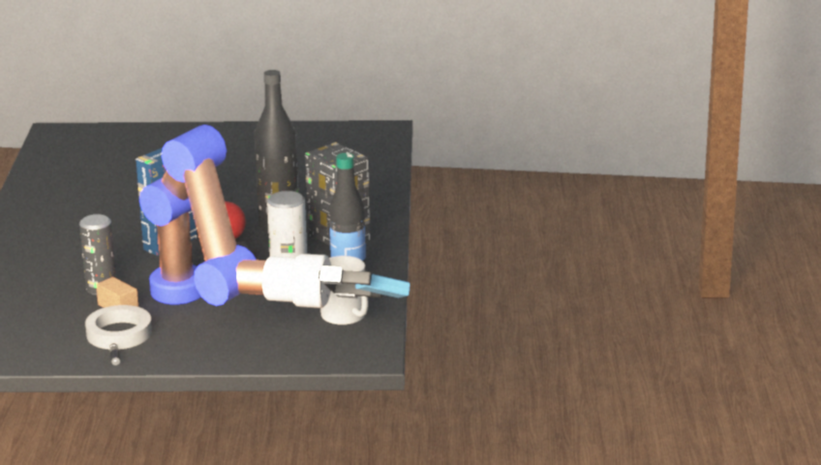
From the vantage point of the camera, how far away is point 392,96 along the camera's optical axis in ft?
18.695

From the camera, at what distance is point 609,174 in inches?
224.75

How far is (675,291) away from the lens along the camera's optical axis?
16.585 ft

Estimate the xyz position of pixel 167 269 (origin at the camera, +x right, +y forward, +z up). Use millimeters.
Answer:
(-416, 3323, -64)

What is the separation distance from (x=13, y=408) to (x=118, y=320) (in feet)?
4.603

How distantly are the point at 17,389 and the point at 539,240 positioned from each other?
7.940 ft

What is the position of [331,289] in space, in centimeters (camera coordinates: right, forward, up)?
(-12.6, 311.8, -9.1)

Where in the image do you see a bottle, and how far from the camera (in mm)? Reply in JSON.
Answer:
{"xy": [347, 213], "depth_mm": 3325}

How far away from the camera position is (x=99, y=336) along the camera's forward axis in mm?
3192

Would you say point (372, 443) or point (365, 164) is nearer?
point (365, 164)

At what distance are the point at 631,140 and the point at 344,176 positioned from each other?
246.8 centimetres

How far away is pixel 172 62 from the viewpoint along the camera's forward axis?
18.864 ft

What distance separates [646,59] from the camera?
5.537m

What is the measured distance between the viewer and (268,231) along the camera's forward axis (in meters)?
3.575

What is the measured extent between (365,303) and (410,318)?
173.4cm

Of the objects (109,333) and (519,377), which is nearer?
(109,333)

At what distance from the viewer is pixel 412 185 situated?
18.576 feet

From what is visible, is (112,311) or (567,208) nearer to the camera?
(112,311)
